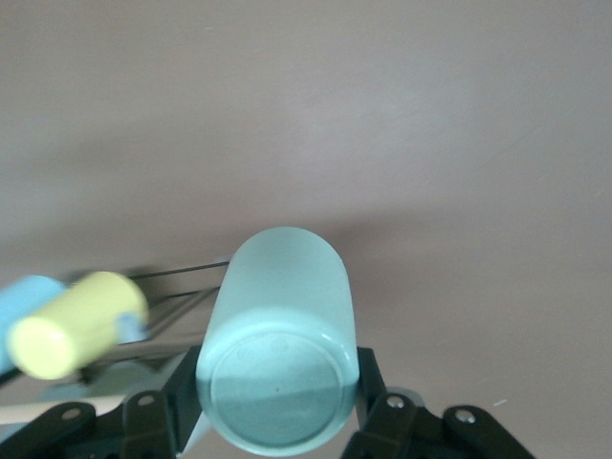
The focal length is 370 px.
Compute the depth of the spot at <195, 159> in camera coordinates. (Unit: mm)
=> 418
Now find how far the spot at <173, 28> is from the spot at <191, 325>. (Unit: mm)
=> 340
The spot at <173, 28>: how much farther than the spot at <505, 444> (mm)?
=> 303
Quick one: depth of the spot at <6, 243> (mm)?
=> 461
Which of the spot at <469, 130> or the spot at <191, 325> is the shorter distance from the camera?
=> spot at <469, 130>
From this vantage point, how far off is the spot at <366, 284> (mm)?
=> 421
